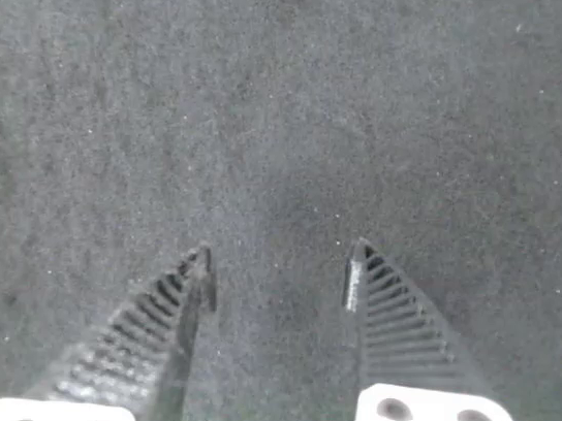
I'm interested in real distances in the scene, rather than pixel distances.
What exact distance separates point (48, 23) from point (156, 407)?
0.420 feet

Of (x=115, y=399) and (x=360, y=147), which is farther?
(x=360, y=147)

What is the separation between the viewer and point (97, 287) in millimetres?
150

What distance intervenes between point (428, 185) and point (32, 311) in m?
0.132

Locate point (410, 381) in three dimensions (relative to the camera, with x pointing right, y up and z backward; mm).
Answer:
(23, -30, -86)

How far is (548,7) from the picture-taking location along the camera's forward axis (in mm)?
139

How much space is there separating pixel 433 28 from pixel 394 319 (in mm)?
90

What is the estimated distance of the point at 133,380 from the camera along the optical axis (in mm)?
83

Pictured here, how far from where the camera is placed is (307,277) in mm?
146

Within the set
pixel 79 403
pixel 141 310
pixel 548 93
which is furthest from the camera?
pixel 548 93

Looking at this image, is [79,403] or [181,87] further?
[181,87]

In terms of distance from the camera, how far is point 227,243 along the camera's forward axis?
147 mm

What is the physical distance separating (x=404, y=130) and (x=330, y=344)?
0.226 feet

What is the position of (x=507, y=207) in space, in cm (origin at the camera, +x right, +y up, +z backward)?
(6.6, 0.1, -14.2)

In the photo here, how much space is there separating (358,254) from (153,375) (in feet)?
0.189

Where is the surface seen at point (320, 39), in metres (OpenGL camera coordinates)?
(0.012, 0.052, -0.143)

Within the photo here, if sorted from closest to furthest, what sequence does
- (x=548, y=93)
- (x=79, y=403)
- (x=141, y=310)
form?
(x=79, y=403) < (x=141, y=310) < (x=548, y=93)

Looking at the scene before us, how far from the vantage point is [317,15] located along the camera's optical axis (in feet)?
0.469

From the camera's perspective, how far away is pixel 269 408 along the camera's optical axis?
0.148 m

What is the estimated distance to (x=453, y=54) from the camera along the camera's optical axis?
14.1cm

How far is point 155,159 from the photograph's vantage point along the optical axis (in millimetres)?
148

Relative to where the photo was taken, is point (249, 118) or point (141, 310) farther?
point (249, 118)

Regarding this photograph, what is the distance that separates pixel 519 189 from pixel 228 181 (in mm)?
86
